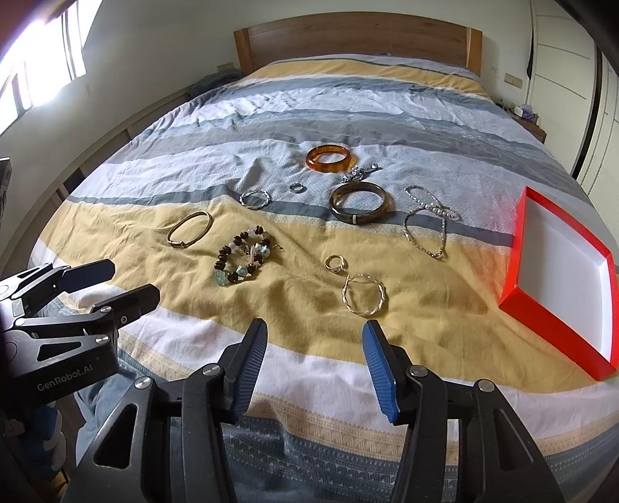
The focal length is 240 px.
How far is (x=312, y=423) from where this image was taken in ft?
0.44

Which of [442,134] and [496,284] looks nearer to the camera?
[496,284]

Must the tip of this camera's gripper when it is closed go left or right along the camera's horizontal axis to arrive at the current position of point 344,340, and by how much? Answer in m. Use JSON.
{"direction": "right", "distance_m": 0.023}

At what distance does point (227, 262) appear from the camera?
242 millimetres

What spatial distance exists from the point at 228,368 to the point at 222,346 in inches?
5.03

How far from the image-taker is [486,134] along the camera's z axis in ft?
1.47

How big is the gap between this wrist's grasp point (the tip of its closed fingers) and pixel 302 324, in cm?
7.1

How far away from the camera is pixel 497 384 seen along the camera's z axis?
0.451 feet

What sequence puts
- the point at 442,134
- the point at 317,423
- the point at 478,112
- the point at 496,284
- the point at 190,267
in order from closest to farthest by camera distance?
1. the point at 317,423
2. the point at 496,284
3. the point at 190,267
4. the point at 442,134
5. the point at 478,112

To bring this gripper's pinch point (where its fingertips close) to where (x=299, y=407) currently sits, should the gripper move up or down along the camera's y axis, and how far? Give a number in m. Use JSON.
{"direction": "down", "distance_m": 0.062}

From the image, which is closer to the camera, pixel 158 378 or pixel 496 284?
pixel 158 378

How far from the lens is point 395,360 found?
83 mm

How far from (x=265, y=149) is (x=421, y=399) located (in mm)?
453

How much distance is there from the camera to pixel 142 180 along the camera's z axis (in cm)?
42.9

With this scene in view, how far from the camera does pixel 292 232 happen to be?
27.0cm

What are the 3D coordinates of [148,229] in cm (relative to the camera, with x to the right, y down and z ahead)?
(-25.3, -5.2, 29.7)

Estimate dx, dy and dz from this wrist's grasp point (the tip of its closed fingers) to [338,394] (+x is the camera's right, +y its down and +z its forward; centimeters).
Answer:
(1.5, 5.7, 2.1)

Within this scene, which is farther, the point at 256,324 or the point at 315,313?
the point at 315,313

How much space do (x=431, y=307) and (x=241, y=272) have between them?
181 mm

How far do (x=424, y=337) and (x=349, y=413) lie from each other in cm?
8.7

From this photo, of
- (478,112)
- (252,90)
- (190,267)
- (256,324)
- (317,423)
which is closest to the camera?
(256,324)

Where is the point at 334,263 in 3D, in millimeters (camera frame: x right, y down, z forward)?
(19, 0, 237)

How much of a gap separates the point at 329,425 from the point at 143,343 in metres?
0.19

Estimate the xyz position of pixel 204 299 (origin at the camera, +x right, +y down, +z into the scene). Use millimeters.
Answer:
(-107, 35, 212)

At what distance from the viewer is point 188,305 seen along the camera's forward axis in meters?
0.21

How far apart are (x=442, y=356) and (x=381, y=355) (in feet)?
0.37

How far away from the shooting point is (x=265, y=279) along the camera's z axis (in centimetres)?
21.9
